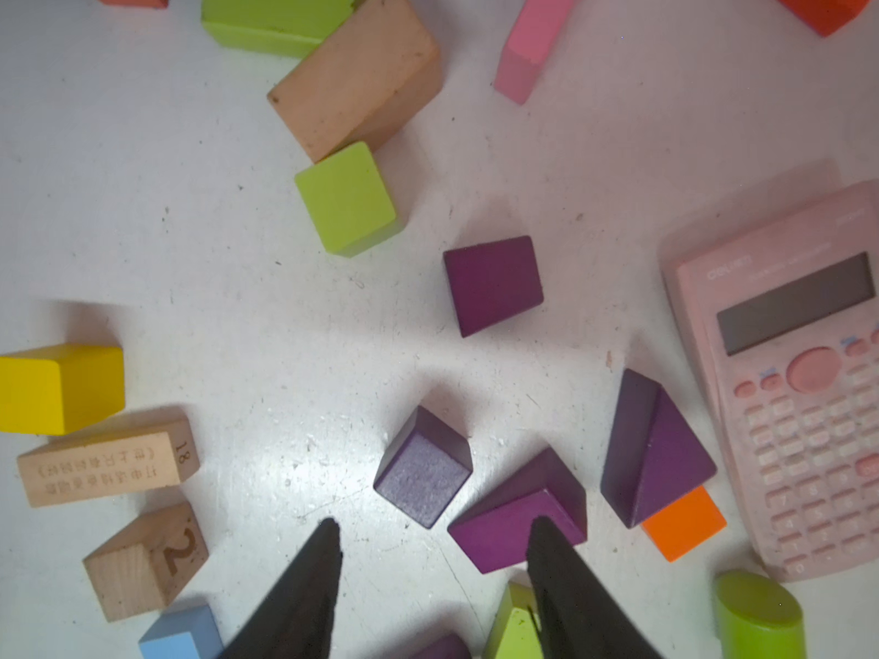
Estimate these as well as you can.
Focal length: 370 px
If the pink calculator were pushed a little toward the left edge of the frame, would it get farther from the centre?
No
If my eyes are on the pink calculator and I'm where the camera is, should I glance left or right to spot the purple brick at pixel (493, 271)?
Left
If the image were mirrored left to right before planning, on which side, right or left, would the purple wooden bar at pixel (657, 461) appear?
Left
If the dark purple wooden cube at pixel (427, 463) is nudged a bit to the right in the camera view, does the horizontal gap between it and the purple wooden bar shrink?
Yes
